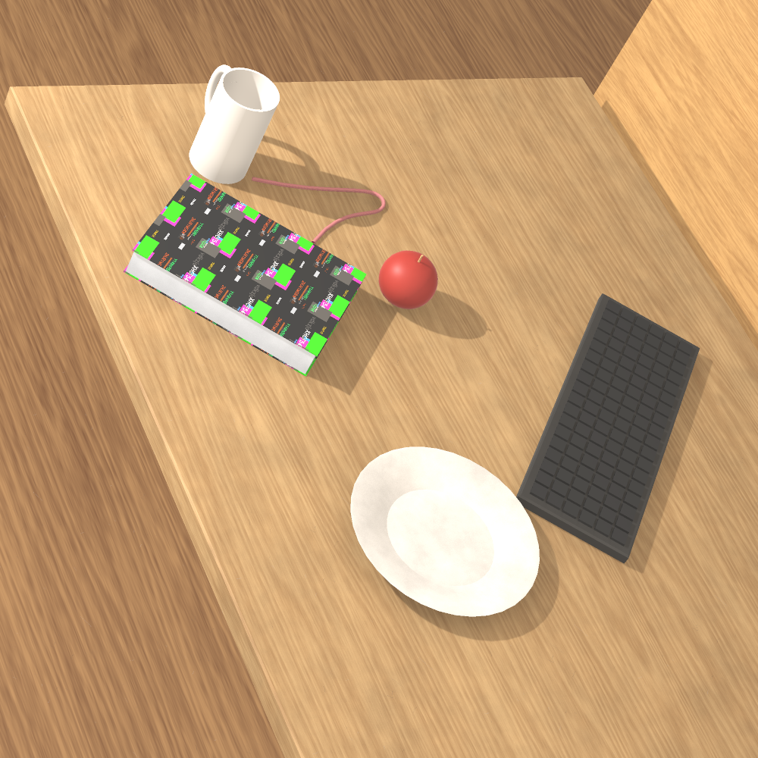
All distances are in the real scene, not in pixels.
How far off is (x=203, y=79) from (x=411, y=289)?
1.684 meters

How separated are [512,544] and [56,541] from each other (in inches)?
43.25

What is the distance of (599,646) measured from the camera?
1893mm

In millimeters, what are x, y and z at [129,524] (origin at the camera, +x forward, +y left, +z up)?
(2904, 376, -219)

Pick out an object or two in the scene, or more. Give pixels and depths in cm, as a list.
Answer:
- plate (445,531): 190.8 cm
- keyboard (609,428): 207.4 cm

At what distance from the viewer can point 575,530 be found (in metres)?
1.969

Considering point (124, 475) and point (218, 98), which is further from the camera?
point (124, 475)

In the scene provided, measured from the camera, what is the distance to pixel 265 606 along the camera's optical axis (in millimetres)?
1771

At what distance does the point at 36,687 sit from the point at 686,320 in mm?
1050

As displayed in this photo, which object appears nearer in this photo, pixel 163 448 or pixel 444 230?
pixel 163 448

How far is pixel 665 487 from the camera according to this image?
2.073 m

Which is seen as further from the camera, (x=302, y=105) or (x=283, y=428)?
(x=302, y=105)

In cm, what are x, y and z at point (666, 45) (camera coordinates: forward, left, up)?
(244.3, -36.5, 42.4)

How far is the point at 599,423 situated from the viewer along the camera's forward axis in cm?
207.3

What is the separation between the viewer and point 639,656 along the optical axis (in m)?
1.905

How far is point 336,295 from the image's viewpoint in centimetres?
202.2

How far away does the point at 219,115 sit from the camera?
205.6 cm

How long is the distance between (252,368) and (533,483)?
31.2cm
